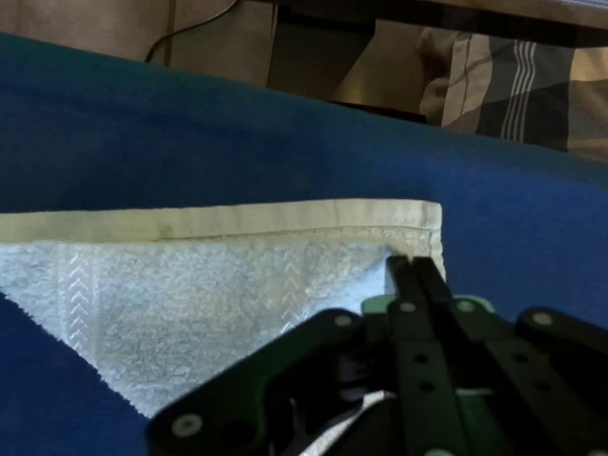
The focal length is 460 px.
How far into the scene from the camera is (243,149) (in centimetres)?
23.2

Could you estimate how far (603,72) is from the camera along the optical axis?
55.1 centimetres

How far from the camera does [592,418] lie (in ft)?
0.247

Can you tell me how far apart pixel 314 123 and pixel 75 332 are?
5.86 inches

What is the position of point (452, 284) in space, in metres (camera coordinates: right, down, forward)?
(0.081, 0.031, 0.249)

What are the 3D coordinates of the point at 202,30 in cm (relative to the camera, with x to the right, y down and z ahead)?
(-23.6, -46.2, 110.0)

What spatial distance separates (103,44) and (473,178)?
1.057 m

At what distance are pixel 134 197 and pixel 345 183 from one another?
0.338 ft

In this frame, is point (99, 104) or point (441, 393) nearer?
point (441, 393)

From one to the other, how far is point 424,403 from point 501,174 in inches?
7.86

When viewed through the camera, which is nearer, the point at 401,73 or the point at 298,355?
the point at 298,355

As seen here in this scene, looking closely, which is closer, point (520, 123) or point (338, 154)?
point (338, 154)

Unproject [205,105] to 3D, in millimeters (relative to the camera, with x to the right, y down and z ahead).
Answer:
(-48, -60, 229)

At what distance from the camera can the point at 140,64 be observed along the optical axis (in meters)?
0.229

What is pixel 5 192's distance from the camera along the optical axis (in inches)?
8.51

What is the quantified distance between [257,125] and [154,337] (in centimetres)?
11.2

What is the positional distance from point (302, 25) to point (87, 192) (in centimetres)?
34.7

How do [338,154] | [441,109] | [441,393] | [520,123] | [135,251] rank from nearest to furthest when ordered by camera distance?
1. [441,393]
2. [135,251]
3. [338,154]
4. [520,123]
5. [441,109]

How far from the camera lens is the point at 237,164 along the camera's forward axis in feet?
0.759

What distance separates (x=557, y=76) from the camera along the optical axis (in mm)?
588

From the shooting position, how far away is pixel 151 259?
0.707 ft

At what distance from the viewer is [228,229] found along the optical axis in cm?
22.9

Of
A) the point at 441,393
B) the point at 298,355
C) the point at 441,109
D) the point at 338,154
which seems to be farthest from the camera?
the point at 441,109
